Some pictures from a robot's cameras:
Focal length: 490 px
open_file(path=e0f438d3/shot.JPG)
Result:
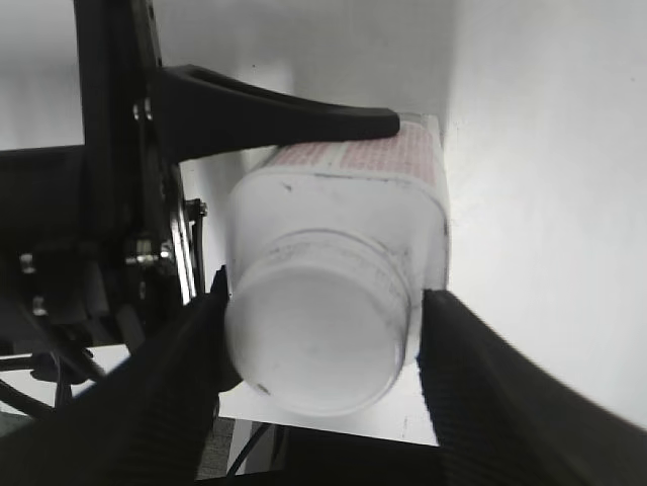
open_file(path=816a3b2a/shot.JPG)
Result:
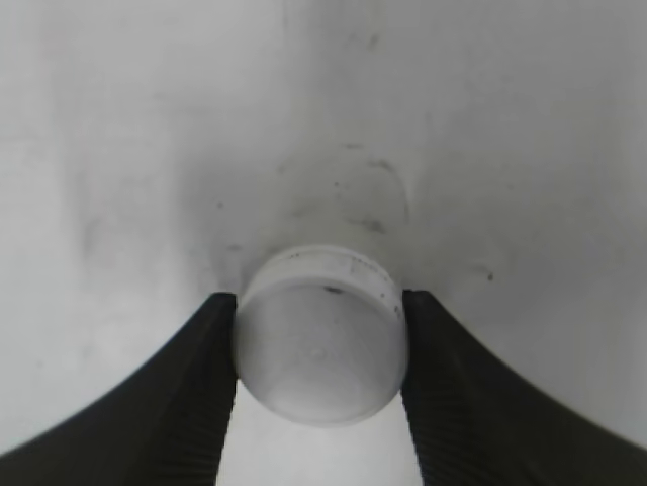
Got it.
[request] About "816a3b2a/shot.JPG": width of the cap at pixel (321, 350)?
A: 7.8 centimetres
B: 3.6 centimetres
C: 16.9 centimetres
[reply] B
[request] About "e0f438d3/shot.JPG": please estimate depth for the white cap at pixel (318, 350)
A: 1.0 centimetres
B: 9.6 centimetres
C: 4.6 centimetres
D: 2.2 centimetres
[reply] B
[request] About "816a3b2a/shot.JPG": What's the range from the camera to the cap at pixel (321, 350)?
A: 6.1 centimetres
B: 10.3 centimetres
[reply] B
